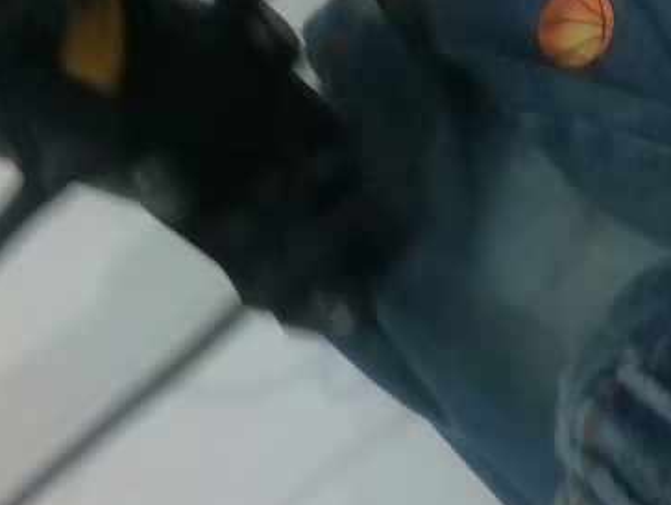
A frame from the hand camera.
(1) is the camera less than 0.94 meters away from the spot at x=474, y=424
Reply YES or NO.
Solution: YES
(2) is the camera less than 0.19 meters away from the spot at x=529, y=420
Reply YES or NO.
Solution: NO
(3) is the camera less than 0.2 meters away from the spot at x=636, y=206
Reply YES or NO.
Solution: NO
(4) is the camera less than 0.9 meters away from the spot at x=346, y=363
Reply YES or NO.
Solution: YES
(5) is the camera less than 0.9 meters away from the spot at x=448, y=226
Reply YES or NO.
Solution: YES
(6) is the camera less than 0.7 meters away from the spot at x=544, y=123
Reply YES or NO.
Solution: YES
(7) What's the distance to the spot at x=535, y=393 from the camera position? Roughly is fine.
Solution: 0.37 meters
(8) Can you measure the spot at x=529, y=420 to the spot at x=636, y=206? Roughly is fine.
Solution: 0.08 meters
